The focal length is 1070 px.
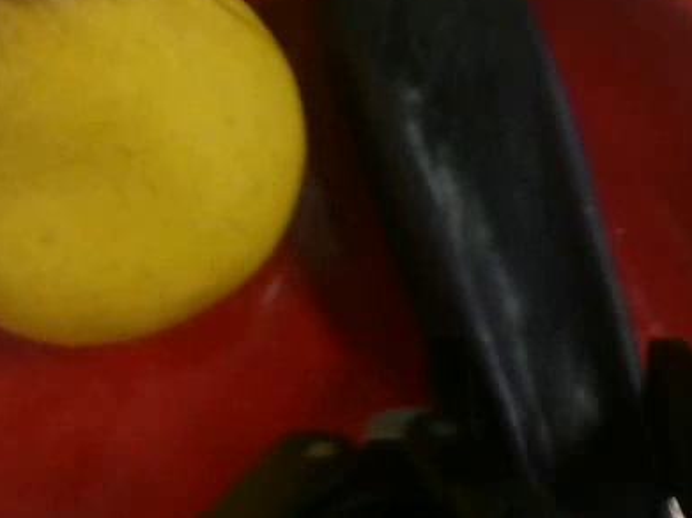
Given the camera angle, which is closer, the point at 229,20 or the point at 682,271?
the point at 229,20

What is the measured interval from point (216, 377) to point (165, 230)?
52 mm

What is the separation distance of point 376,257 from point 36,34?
93mm

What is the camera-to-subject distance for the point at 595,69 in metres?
0.23

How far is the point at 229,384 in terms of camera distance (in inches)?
8.69

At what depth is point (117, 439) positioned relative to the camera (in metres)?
0.22

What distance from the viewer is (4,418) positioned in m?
0.21

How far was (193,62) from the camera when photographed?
0.568ft

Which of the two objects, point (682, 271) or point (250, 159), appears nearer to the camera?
point (250, 159)

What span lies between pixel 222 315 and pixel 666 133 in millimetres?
103

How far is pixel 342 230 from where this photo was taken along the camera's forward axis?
226 millimetres

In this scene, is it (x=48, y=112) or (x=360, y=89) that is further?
(x=360, y=89)

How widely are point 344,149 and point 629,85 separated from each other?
0.06 metres

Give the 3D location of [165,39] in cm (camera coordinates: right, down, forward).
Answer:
(-2.8, -3.5, 16.8)

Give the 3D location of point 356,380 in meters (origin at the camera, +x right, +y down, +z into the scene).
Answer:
(0.002, 0.025, 0.224)

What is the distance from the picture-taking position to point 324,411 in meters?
0.22

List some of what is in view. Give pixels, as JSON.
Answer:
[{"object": "long dark purple eggplant", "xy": [485, 236]}]

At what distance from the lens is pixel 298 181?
7.95 inches
